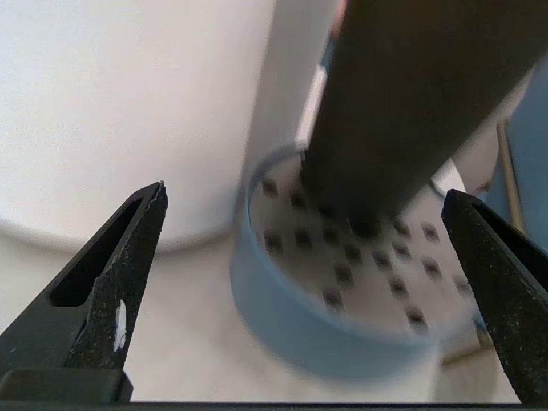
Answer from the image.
How much distance separates the camera from pixel 85,96 in cm? Answer in a sentence.
The distance between the lens and pixel 85,96 is 12.4 cm.
From where the camera stands, is pixel 116,237 or pixel 340,164 closer? Answer in a sentence.
Of pixel 116,237 and pixel 340,164, the one in front from the camera's view is pixel 116,237.
Length of the straight line joining pixel 249,157 and pixel 85,96 in cm? Answer in a sentence.
The straight-line distance between pixel 249,157 and pixel 85,96 is 7.4 cm.
Pixel 149,63 closer than pixel 249,157?
Yes.
Please report the distance between the lens and pixel 284,280. (in cm) Answer in a sentence.
Pixel 284,280 has a depth from the camera of 14.9 cm.
Pixel 306,41 is how far from the camera in cm? Answer in a sentence.
Measured from the camera, pixel 306,41 is 15.9 cm away.
need distance pixel 306,41 to pixel 340,164
(in cm) Answer in a sentence.
The actual distance between pixel 306,41 and pixel 340,164 is close to 5.4 cm.
